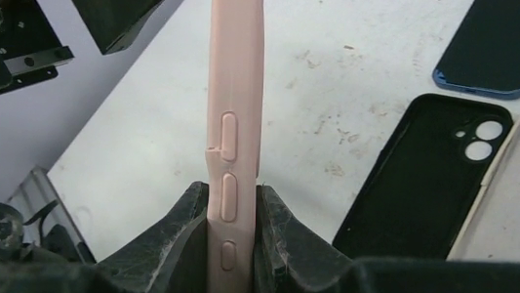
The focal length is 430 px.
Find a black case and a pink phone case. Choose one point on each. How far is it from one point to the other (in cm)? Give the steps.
Black case: at (417, 196), depth ≈ 30.3 cm
Pink phone case: at (235, 62), depth ≈ 9.6 cm
Gap in the image plane ≈ 14.0 cm
Depth gap = 30.3 - 9.6 = 20.7 cm
Total distance = √(gap in the image plane² + depth gap²) = √(14.0² + 20.7²) = 25.0 cm
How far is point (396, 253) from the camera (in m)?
0.290
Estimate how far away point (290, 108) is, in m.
0.435
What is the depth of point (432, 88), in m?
0.348
